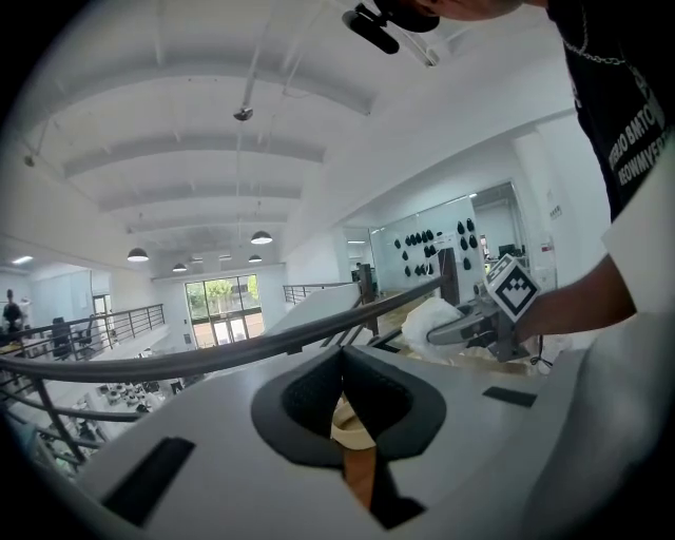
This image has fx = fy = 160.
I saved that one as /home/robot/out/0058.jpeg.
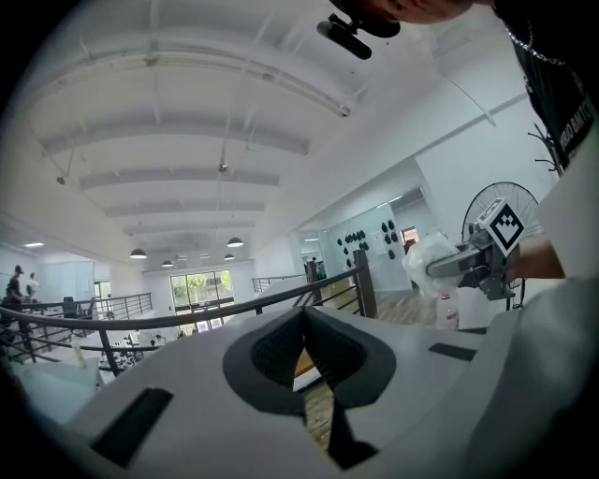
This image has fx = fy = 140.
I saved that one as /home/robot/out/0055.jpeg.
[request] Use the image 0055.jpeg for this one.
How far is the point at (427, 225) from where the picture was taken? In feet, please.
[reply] 15 feet.
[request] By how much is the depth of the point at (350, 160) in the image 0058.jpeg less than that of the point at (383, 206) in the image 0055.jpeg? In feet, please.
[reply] 3 feet.
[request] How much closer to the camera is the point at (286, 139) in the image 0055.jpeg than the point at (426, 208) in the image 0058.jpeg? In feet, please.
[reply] 2 feet.
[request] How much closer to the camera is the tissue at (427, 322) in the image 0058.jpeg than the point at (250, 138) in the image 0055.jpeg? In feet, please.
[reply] 6 feet.
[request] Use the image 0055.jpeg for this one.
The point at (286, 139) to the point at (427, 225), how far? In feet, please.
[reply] 20 feet.
